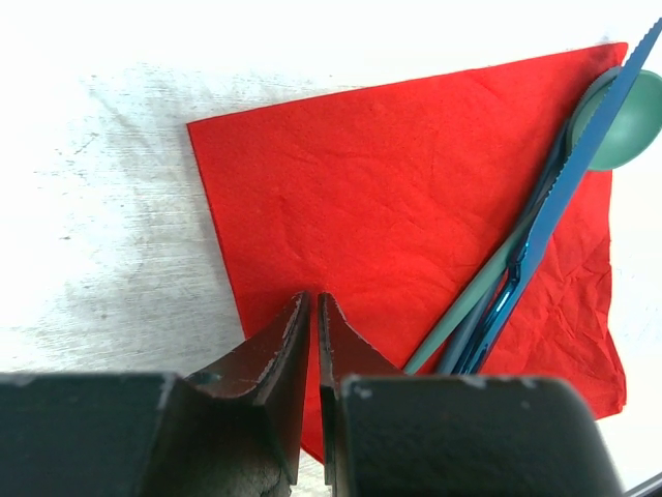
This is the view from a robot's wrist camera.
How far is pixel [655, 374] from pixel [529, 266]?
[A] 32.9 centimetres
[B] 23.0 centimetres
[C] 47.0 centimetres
B
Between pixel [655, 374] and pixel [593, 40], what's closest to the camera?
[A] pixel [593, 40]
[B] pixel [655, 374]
A
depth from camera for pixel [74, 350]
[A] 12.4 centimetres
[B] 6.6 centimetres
A
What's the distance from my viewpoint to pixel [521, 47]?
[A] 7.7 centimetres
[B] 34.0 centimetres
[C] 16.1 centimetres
C
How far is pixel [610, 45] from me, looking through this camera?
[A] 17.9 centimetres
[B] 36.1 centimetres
A
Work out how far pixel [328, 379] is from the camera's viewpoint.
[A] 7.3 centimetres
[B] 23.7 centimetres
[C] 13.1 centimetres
A
